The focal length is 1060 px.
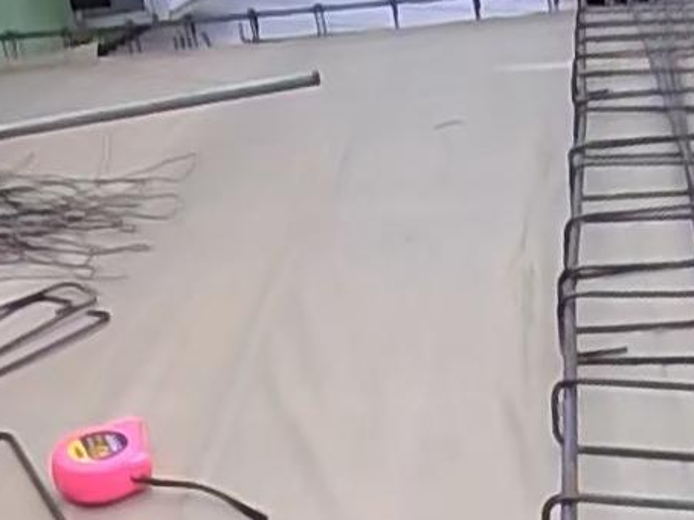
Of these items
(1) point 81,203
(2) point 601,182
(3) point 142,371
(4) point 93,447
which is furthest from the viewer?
(1) point 81,203

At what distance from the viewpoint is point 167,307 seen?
138.5cm

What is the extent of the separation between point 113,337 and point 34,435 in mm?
187

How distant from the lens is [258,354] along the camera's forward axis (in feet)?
4.01

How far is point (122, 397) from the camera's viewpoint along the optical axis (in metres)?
1.20

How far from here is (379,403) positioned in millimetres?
1106

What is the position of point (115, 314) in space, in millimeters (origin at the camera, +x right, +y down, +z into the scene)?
(-307, 73, 1404)

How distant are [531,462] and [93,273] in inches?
32.09

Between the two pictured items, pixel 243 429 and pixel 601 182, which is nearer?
pixel 243 429

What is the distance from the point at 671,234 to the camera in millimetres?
1494

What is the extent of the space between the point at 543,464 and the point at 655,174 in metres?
0.85

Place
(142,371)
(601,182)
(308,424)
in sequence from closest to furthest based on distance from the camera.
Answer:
(308,424) → (142,371) → (601,182)

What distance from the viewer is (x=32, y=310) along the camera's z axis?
57.46 inches

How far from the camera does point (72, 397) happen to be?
1209 millimetres

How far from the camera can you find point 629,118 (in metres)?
2.01

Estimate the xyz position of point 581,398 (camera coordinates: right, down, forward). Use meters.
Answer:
(0.219, 0.129, 0.988)

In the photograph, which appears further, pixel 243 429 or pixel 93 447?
pixel 243 429

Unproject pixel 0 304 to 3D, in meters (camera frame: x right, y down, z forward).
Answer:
(-0.491, 0.063, 1.502)

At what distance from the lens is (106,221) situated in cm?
173.7

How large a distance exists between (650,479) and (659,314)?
0.27m

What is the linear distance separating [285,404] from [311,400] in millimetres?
31

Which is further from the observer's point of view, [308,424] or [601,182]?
[601,182]

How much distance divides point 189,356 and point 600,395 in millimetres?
493
